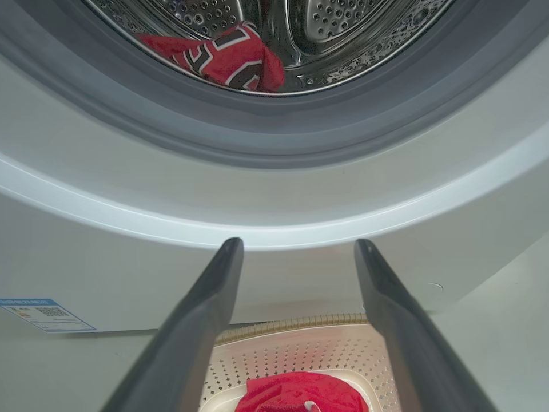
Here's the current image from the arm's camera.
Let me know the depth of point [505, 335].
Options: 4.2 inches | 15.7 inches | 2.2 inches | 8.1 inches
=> 15.7 inches
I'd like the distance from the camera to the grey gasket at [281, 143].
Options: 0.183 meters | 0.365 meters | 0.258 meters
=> 0.183 meters
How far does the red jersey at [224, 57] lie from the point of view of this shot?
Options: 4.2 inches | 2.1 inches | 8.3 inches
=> 8.3 inches
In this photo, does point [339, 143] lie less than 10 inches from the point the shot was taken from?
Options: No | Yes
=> Yes
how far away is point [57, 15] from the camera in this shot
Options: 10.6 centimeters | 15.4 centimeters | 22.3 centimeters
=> 15.4 centimeters
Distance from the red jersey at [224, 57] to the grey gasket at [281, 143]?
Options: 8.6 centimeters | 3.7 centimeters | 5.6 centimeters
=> 8.6 centimeters
